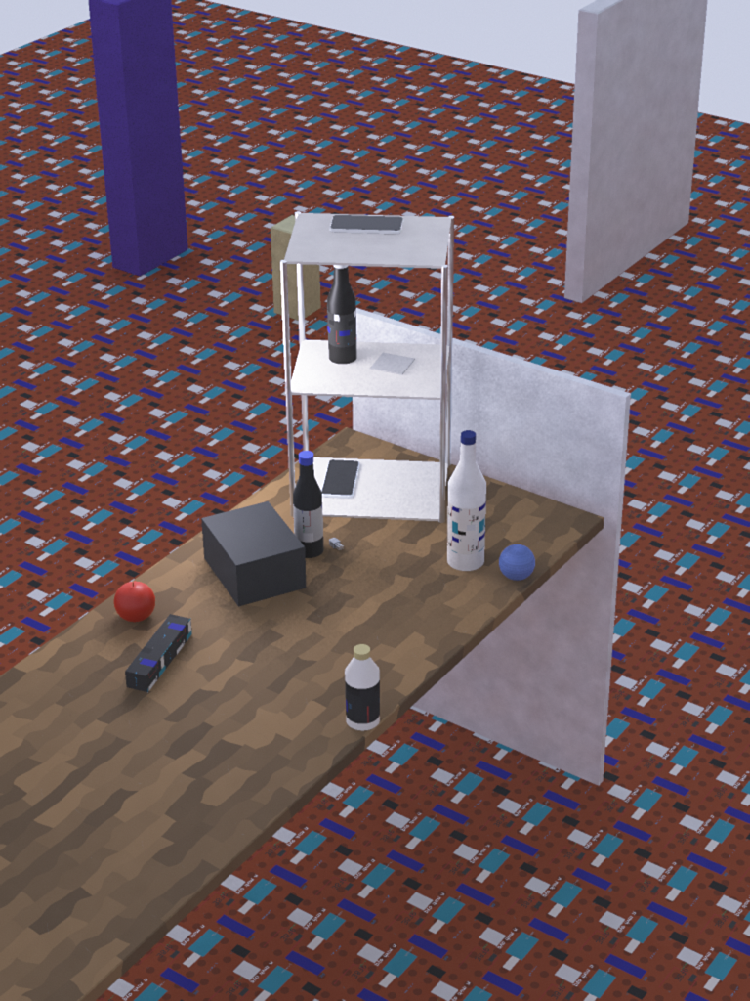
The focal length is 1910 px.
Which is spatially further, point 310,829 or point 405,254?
point 310,829

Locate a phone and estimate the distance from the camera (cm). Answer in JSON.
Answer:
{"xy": [366, 224], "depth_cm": 386.7}

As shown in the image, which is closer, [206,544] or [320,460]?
[206,544]

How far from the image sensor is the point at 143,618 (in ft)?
12.22

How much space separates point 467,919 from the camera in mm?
4129

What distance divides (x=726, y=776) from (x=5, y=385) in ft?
9.15

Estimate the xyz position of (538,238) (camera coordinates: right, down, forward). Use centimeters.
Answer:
(60.4, -96.8, 704.6)

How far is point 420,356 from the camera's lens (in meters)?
4.03

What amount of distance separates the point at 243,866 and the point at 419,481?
0.95 metres

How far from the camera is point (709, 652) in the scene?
16.142ft

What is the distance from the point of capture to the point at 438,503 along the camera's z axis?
4.09 meters

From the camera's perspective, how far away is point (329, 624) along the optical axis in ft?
12.26

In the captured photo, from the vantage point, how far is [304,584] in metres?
3.83

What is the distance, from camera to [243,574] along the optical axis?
3.75 meters

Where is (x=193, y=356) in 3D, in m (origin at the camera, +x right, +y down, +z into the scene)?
(-0.598, -0.475, 6.298)

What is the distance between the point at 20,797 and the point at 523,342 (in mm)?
3399

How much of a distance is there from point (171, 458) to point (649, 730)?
5.974 feet
